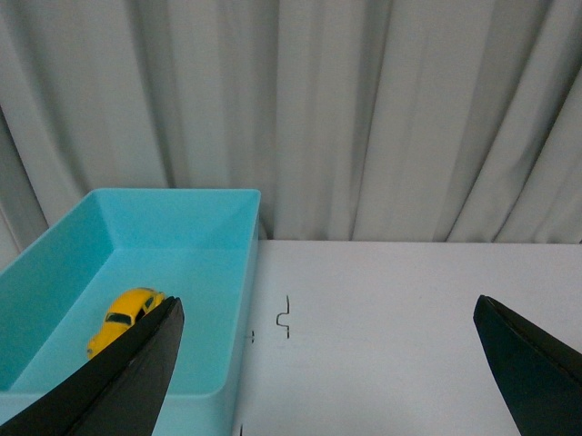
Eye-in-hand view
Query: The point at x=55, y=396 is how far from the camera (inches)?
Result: 2.5 in
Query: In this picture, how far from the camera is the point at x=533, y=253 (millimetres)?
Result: 561 mm
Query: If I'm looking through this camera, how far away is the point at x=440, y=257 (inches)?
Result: 21.7 in
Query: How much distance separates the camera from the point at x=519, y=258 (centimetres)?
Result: 55.2 cm
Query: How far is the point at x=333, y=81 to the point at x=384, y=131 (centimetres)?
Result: 8.9 cm
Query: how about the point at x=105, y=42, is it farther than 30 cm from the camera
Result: yes
